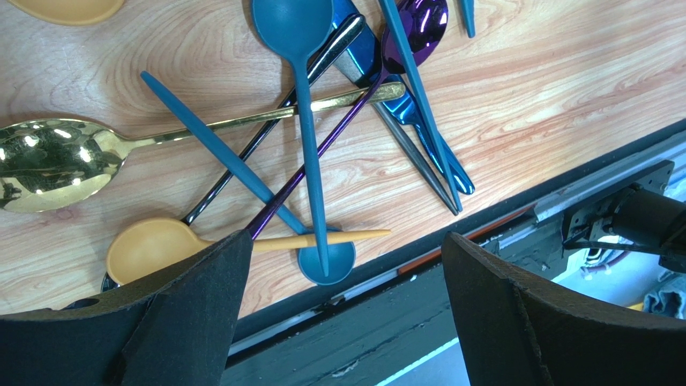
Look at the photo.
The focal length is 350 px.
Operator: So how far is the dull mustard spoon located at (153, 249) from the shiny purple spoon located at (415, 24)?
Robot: 19.2 cm
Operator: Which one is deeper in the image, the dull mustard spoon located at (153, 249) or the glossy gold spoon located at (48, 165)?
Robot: the dull mustard spoon
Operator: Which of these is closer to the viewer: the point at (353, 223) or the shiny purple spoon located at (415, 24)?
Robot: the shiny purple spoon located at (415, 24)
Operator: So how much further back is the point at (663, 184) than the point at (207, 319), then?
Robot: 34.9 cm
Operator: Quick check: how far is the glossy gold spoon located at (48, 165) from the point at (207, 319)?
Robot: 10.1 cm
